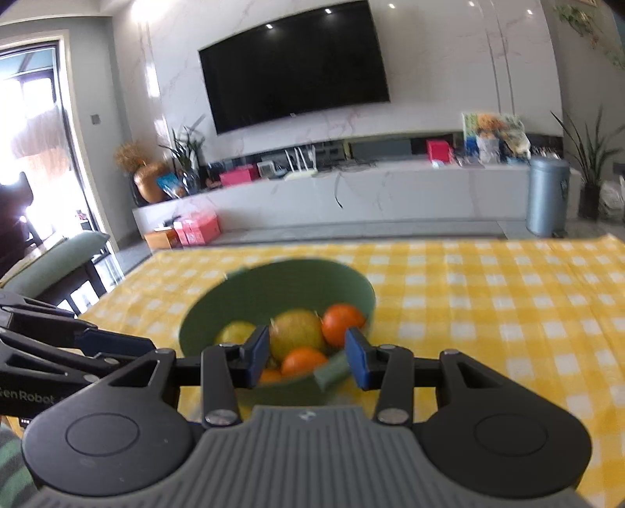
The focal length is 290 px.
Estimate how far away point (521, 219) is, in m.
1.356
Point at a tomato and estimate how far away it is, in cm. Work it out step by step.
Location: (341, 316)
Endpoints: (325, 339), (355, 307)
Apparent size = sqrt((355 - 325)^2 + (339 - 307)^2) = 44 px
Physical size ≈ 4.1 cm
Depth = focal length * physical size / apparent size = 290 * 4.1 / 44 = 27.0 cm
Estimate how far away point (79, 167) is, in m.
1.971
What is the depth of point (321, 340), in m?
0.271
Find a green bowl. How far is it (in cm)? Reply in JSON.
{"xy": [257, 293], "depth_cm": 36.3}
